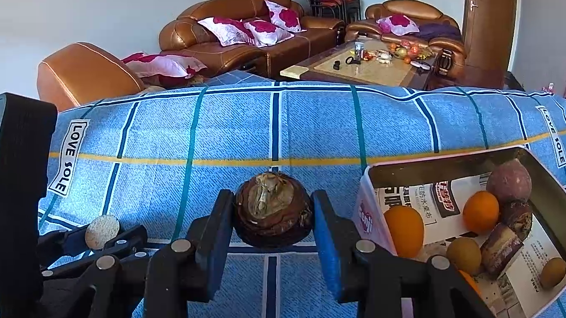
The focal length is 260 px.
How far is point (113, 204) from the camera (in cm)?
20.0
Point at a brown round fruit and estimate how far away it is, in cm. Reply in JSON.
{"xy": [463, 252], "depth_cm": 12.2}
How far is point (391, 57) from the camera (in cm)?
162.3
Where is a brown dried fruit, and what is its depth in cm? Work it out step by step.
Location: (272, 207)
Edge pixels: (234, 209), (311, 209)
Size in pixels = 311 - 234 = 77 px
Physical size: about 3.3 cm
Depth = focal length * physical size / size in pixels = 260 * 3.3 / 77 = 11.1 cm
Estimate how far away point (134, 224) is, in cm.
18.9
